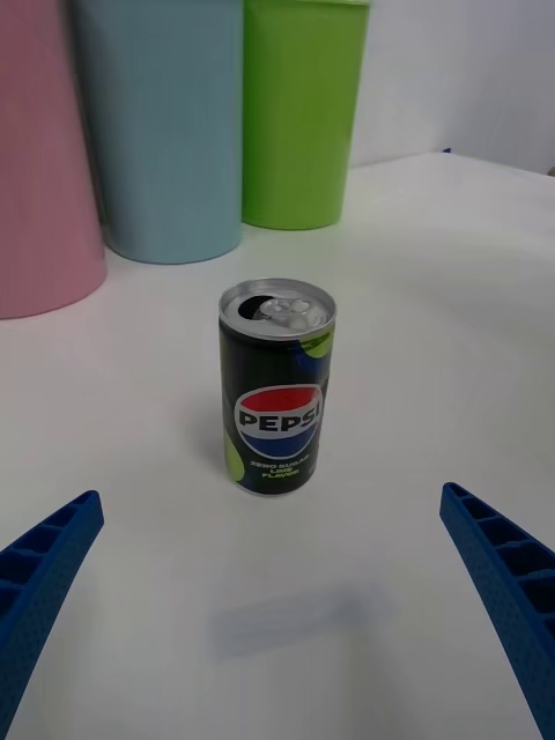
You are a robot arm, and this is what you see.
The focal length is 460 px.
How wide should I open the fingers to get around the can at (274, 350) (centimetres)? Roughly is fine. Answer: 5 cm.
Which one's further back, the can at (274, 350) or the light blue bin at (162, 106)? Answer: The light blue bin.
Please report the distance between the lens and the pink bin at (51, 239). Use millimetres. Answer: 360 mm.
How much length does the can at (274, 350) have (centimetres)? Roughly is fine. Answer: 11 cm.
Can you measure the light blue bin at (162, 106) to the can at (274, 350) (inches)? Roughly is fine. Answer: 12 in.
